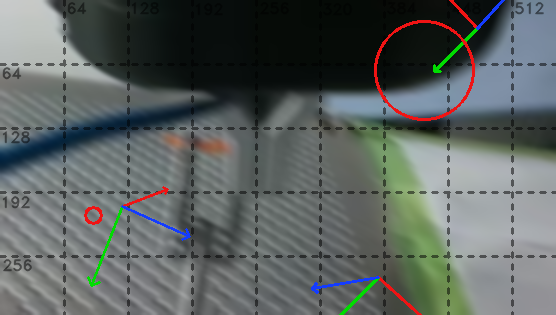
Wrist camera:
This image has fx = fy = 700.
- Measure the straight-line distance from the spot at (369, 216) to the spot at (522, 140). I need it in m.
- 0.848 meters.
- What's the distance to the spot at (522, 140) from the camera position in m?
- 1.356 meters.
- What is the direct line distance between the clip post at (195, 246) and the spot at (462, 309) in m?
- 0.261 meters.
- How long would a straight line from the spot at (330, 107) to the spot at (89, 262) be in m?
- 0.416 meters.
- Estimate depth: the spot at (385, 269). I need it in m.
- 0.531 meters.
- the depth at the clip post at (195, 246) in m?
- 0.314 meters.
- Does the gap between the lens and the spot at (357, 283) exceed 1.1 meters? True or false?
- False.
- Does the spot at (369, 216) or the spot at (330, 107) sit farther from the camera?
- The spot at (330, 107).
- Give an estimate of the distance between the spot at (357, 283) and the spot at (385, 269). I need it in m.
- 0.034 meters.
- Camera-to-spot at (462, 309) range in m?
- 0.507 meters.
